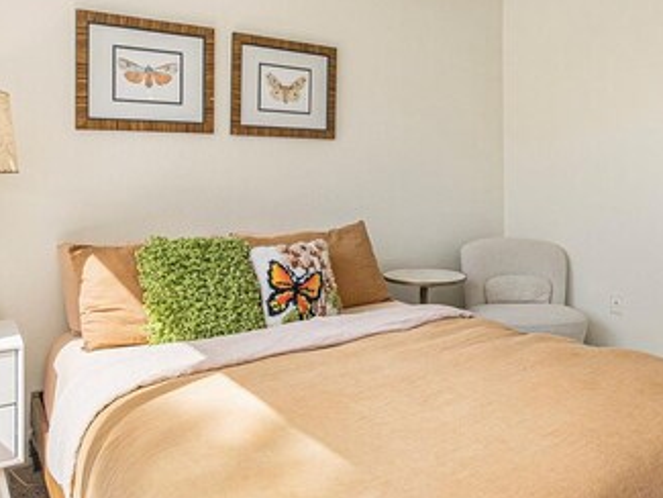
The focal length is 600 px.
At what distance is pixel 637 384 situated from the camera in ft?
5.73

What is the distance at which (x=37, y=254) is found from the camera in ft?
8.86

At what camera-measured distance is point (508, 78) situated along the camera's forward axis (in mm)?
4160

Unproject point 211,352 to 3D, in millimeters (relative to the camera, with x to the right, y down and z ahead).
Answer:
(-394, 336, 2141)

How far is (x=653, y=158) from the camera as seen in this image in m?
3.38

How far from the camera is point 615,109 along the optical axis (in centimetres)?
355

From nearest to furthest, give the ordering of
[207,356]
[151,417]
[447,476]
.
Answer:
[447,476] < [151,417] < [207,356]

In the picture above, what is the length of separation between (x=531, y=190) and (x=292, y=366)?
2693mm

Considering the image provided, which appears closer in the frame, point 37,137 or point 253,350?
point 253,350

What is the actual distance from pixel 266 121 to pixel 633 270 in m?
2.36

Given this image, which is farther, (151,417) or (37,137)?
(37,137)

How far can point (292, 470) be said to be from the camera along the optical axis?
1327 mm

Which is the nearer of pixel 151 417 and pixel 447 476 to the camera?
pixel 447 476

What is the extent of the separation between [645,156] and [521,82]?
1.05 metres

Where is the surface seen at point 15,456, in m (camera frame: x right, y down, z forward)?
(-1.04, 0.68, 2.22)

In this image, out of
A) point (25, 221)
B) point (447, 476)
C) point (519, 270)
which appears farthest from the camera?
point (519, 270)

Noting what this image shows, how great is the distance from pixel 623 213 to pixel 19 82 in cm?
329

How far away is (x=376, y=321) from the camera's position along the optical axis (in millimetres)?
2473

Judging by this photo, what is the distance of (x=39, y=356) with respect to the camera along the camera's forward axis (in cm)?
277

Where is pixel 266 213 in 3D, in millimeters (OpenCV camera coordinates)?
(-334, -203, 3277)

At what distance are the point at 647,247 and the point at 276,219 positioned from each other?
7.20 feet

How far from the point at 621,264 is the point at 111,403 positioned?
302 cm

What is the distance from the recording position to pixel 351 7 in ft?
11.3
